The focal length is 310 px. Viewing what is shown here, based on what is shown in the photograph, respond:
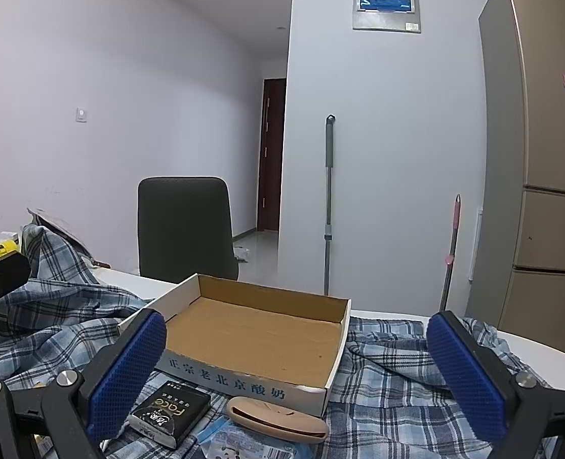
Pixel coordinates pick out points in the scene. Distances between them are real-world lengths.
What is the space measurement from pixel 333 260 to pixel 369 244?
0.616 ft

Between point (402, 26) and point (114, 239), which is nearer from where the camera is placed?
point (402, 26)

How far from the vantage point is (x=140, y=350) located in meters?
0.087

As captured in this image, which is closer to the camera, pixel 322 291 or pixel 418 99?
pixel 418 99

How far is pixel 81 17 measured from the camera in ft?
4.268

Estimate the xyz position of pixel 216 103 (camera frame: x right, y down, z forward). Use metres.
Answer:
(-0.714, -1.337, 3.085)

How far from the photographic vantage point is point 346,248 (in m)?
1.438

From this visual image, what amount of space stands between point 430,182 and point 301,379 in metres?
1.206

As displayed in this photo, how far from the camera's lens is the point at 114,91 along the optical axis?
1783 mm

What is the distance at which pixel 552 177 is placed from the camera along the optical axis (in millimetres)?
669

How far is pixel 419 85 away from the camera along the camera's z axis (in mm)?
1197

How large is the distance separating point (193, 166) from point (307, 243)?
5.962 ft

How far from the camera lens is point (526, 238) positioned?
734mm

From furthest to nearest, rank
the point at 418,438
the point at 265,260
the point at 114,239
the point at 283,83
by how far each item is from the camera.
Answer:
the point at 283,83 → the point at 265,260 → the point at 114,239 → the point at 418,438

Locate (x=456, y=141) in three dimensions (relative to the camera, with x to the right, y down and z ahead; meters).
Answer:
(0.772, -0.388, 1.187)

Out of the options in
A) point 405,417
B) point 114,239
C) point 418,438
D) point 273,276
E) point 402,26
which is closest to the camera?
point 418,438

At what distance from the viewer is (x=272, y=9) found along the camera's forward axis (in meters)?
2.425

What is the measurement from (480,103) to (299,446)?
1466mm

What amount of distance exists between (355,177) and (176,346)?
118.3 cm

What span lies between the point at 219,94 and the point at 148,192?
244.4cm

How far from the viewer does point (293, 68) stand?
1.371 m

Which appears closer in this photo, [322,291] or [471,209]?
[471,209]

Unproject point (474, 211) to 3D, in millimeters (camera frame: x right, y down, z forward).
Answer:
(862, -77, 1212)
